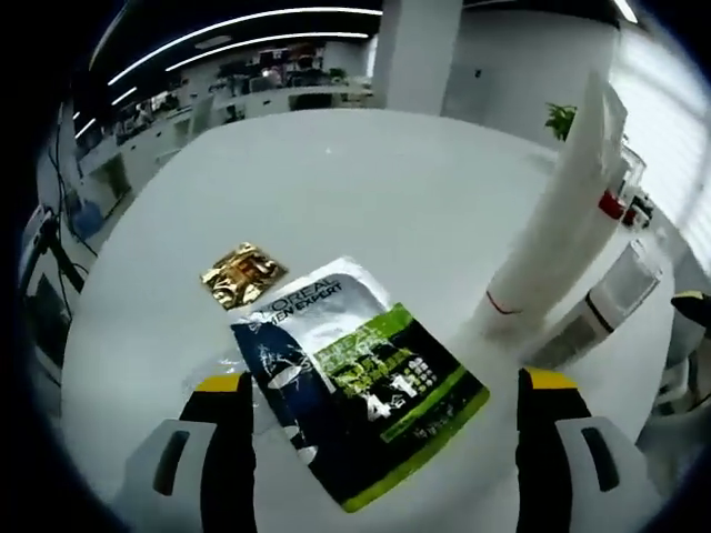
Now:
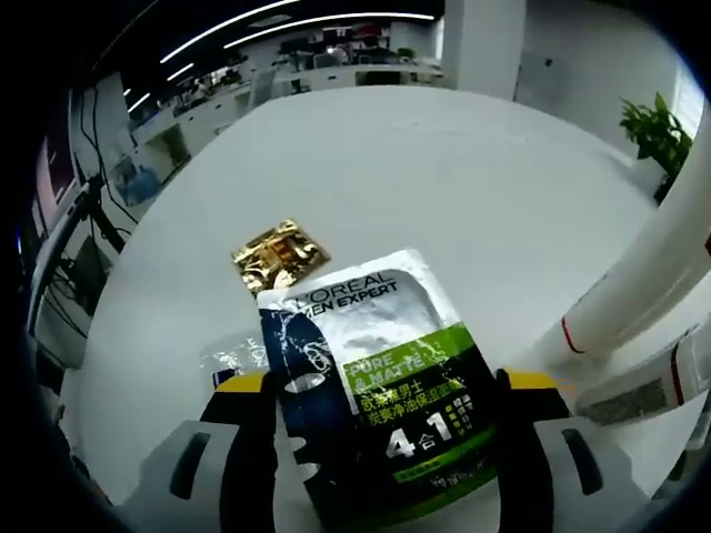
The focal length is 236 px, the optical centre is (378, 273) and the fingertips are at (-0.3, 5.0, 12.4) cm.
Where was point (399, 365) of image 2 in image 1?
[358, 345]
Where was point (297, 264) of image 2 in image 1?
[260, 278]
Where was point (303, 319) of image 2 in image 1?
[270, 326]
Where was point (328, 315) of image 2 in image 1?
[290, 319]
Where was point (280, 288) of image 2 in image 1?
[245, 303]
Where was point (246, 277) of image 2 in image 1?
[216, 294]
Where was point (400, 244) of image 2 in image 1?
[340, 253]
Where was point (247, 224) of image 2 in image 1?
[209, 249]
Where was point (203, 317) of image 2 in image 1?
[181, 338]
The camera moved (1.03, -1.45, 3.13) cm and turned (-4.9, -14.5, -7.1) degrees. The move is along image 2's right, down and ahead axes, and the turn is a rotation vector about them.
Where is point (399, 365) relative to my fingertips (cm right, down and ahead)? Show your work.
In image 1: (358, 345)
Lens distortion: small
Corrected for the turn = (358, 345) rotated by (4.9, 14.5, 7.1) degrees = (410, 325)
Disparity in y = 325 - 365 = -40 px
Pixels from centre = 325 - 273 = 52 px
Depth = (focal length * move down - pixels from centre * move ahead) / disparity = (236 * (-1.45) - 52 * 3.13) / (-40) = (-342.2 - 162.76) / (-40) = -504.96 / (-40) = 12.6 cm
Right of the camera ~ 1.2 cm
Down from the camera ~ 5.2 cm
Offset = (right, down, depth) - fingertips = (1.2, 5.2, 12.6) - (-0.3, 5.0, 12.4) = (1.5, 0.2, 0.2) cm
Would closing now pinch that exact spot? yes
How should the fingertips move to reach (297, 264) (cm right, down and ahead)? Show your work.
In image 1: (260, 278)
Lens distortion: too large to triangulate
Estimated depth ~ 16.7 cm
Right of the camera ~ -6.0 cm
Down from the camera ~ -0.7 cm
Offset = (right, down, depth) - fingertips = (-6.0, -0.7, 16.7) - (-0.3, 5.0, 12.4) = (-5.7, -5.7, 4.3) cm
Would closing now pinch that exact spot? no
